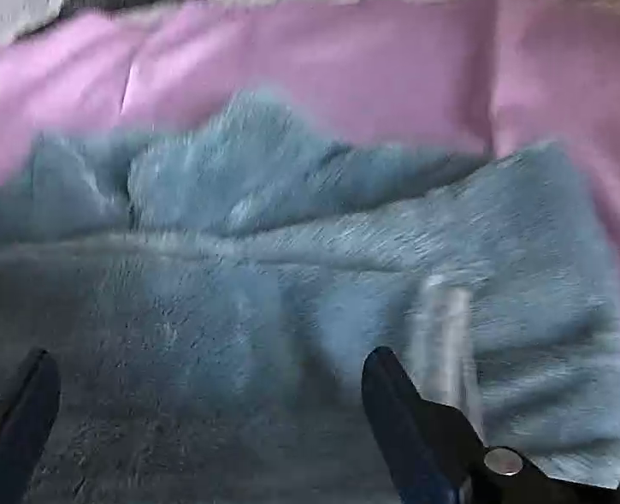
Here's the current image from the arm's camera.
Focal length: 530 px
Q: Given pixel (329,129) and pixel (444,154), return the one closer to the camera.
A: pixel (444,154)
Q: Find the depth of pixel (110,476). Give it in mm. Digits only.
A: 122
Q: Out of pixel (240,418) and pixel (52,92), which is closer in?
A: pixel (240,418)
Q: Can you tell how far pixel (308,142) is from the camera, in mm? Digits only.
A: 225
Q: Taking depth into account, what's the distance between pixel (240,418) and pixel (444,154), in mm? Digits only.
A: 129
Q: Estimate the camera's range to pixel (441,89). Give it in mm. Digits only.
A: 260
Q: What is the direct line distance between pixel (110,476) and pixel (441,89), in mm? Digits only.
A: 231
